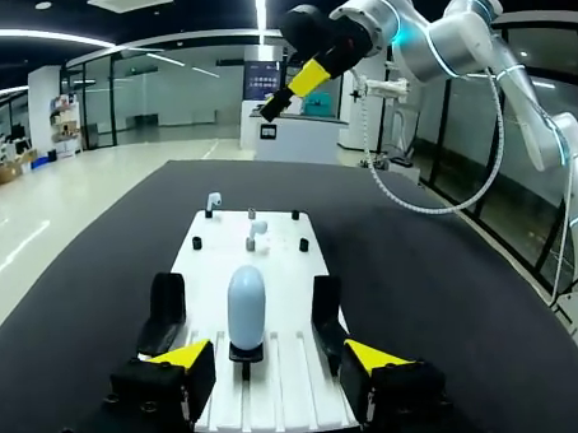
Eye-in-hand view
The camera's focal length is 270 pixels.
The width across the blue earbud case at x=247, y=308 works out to 2.2 cm.
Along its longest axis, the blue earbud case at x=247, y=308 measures 5.2 cm.
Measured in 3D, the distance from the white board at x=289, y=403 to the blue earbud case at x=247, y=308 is 6.5 cm.
